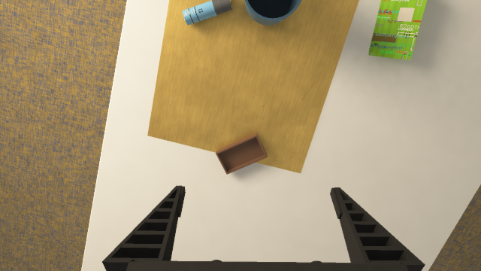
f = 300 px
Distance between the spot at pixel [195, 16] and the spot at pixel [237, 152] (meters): 0.221
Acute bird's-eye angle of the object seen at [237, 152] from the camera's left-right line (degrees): 26
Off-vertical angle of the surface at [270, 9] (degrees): 90
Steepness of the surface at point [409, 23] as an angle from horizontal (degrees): 27
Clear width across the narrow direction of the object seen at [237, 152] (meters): 0.037
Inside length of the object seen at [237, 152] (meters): 0.071
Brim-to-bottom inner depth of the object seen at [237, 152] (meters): 0.011
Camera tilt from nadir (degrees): 17
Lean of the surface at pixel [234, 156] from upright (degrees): 90
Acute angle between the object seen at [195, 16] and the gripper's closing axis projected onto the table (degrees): 18
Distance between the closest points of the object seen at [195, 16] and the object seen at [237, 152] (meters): 0.190
